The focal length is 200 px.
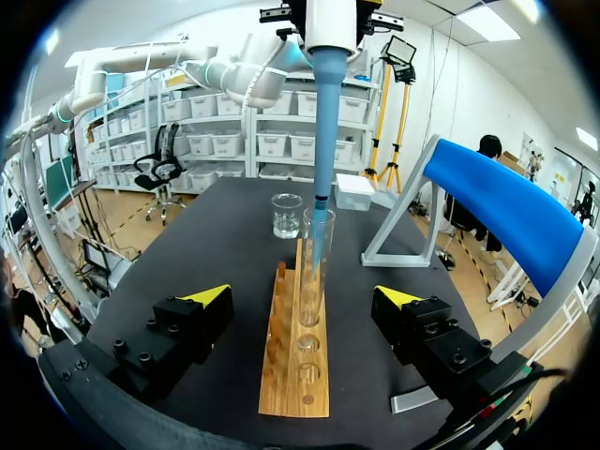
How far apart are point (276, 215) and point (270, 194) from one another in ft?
0.77

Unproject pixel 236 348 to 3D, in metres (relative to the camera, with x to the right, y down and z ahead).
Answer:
(-0.091, 0.175, 0.215)

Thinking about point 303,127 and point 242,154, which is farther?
point 303,127

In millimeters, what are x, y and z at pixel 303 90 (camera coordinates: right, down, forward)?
(-7, -1379, 1810)

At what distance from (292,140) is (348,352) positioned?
5.694 ft

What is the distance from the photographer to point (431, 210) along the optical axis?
32.4 cm

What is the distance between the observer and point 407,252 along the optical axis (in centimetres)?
41.7

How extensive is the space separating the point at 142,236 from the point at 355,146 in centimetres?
249.4

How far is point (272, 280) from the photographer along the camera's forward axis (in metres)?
0.33

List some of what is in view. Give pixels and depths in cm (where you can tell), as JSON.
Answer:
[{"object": "rack", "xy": [295, 356], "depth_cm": 14.7}, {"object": "tube", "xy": [318, 247], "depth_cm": 12.8}, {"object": "beaker", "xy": [288, 216]}]

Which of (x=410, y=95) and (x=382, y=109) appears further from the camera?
(x=410, y=95)

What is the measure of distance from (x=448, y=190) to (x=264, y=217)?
16.51 inches

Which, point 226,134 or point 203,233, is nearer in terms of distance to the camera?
point 203,233

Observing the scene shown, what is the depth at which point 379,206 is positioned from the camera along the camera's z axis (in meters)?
0.61

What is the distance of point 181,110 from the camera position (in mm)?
1553

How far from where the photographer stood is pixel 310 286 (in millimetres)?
147

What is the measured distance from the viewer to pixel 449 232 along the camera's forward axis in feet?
6.26

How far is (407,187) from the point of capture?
0.30 m
